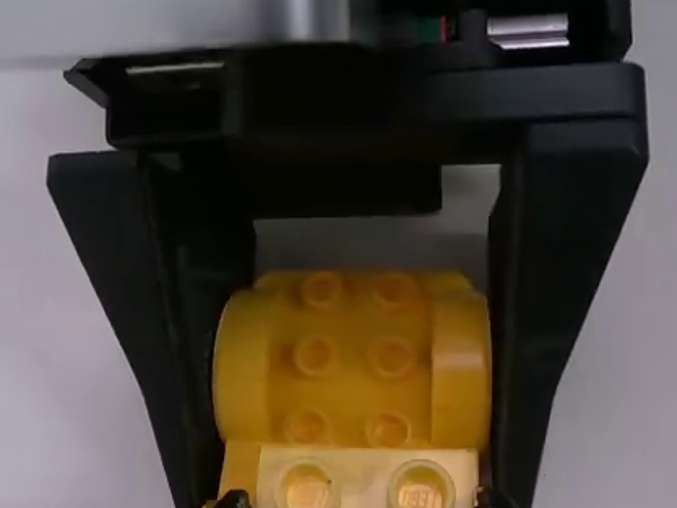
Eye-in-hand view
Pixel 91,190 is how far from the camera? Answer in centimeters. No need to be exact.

11

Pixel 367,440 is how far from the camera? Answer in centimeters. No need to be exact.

10

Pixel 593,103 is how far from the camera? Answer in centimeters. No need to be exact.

10

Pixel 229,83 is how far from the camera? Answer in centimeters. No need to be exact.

11

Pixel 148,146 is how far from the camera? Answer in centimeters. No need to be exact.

11

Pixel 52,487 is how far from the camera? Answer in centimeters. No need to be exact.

15

